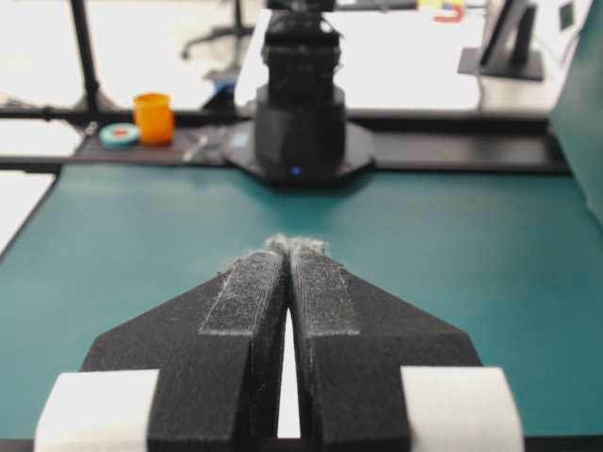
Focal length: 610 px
Prompt: Can you measure the orange cup near (153, 115) to the spot at pixel (488, 240)?
Response: approx. 500 millimeters

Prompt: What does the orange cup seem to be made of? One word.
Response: Plastic

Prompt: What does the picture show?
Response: A robot gripper is held over a bare green table, facing a black robot base with an orange cup near it.

Prompt: What distance separates the spot at pixel (17, 349) from the camera?
Response: approx. 532 millimeters

Prompt: Find the distance between the spot at pixel (161, 127) and the camera.
Response: approx. 896 millimeters

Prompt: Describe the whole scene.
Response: A dark two-fingered gripper with white patches on its sides reaches over an empty green tabletop. Beyond it stands a black robot base, with an orange cup and a teal ring-shaped object to its left. The background is bright and blurry, with another dark stand at the upper right.

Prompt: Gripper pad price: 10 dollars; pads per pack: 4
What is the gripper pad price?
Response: The gripper pad price is 10 dollars.

Prompt: Find out if the orange cup near (153, 115) is farther than 600 millimeters from the camera
Write 1 for yes and 0 for no.
Response: 1

